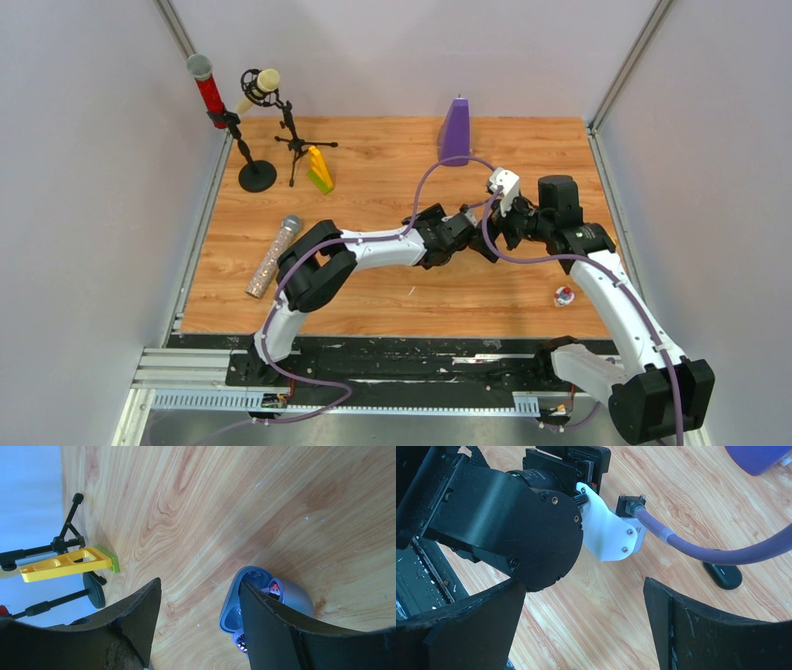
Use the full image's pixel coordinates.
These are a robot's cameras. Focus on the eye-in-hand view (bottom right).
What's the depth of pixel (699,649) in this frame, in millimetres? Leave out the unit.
70
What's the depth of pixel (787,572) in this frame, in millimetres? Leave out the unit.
317
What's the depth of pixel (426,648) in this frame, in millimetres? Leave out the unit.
61
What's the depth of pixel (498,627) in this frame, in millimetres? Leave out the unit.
106
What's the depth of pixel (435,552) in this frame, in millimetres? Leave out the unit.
345
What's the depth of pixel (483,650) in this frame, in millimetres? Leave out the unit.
92
